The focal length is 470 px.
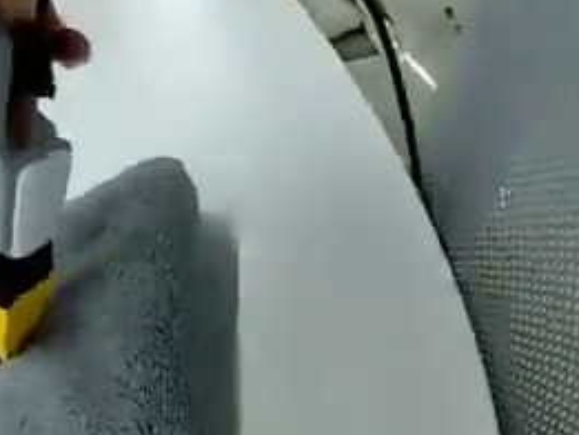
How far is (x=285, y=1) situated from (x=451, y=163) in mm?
350

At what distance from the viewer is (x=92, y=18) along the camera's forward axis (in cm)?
67.1

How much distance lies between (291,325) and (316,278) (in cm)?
2.2

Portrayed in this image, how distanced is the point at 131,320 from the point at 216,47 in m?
0.304

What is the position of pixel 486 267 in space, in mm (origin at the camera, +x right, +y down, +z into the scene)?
(70, 13, 155)

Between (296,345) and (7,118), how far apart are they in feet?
0.357

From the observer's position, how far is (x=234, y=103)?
0.292 m

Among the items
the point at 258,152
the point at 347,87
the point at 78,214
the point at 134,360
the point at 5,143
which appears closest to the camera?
the point at 5,143

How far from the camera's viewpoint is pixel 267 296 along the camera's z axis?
0.545ft

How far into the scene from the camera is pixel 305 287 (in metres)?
0.167

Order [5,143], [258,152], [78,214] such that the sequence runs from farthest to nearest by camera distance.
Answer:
[258,152] → [78,214] → [5,143]

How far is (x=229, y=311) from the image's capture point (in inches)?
6.41

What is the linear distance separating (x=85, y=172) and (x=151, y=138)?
0.045 meters

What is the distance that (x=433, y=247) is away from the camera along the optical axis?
0.174 meters

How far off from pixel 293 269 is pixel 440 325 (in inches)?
2.28

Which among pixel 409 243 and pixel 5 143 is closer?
pixel 5 143

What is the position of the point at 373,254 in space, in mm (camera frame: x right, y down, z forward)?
(32, 12, 176)

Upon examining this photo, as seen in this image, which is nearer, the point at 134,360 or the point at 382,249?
the point at 134,360

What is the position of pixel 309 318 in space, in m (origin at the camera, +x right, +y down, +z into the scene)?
(0.007, 0.033, 0.156)

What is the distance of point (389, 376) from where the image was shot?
136mm

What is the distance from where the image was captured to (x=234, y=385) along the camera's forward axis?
0.459 feet

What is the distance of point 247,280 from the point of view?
0.569 feet

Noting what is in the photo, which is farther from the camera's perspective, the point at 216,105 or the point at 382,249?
the point at 216,105
